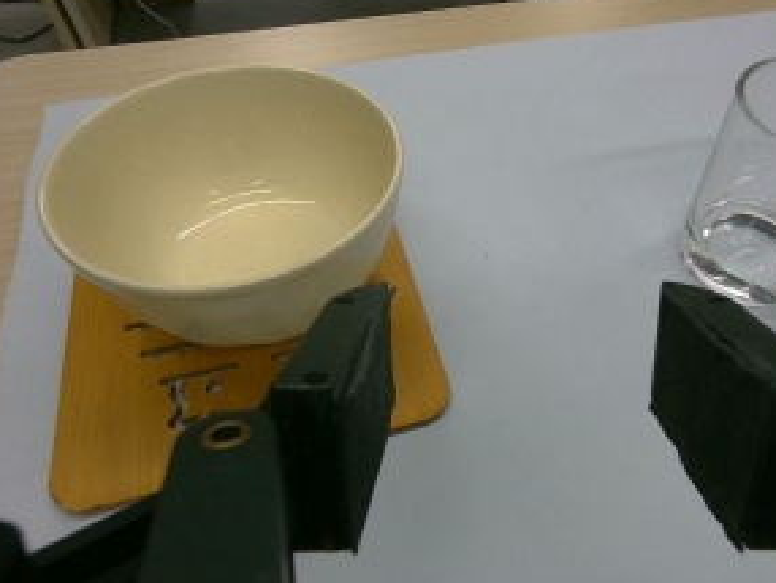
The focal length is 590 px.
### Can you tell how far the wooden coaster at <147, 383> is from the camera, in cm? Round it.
~22 centimeters.

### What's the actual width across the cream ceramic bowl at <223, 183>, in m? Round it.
~0.11 meters.

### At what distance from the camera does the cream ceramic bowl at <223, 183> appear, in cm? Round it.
~26 centimeters.

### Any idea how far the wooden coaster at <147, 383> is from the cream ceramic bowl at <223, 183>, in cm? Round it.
~9 centimeters.

